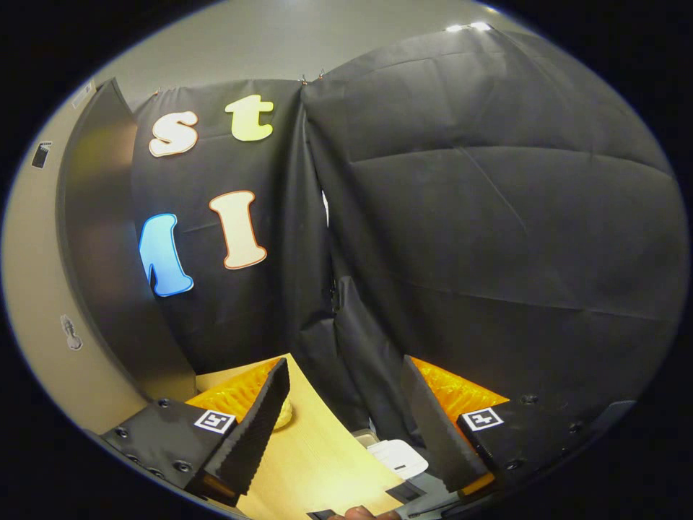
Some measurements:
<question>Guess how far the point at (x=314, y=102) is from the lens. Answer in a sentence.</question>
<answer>Along the camera's viewing axis, the point at (x=314, y=102) is 70.2 cm out.</answer>
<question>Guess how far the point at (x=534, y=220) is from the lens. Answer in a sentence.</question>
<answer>Along the camera's viewing axis, the point at (x=534, y=220) is 33.5 cm out.</answer>
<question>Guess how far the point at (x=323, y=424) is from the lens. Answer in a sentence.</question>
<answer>Along the camera's viewing axis, the point at (x=323, y=424) is 43.9 cm out.</answer>
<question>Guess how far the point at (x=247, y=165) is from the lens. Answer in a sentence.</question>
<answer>Along the camera's viewing axis, the point at (x=247, y=165) is 71.9 cm out.</answer>
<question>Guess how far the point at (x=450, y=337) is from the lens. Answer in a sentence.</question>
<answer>Along the camera's viewing axis, the point at (x=450, y=337) is 50.8 cm out.</answer>
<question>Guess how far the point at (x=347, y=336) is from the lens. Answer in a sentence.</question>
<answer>Along the camera's viewing axis, the point at (x=347, y=336) is 81.3 cm out.</answer>
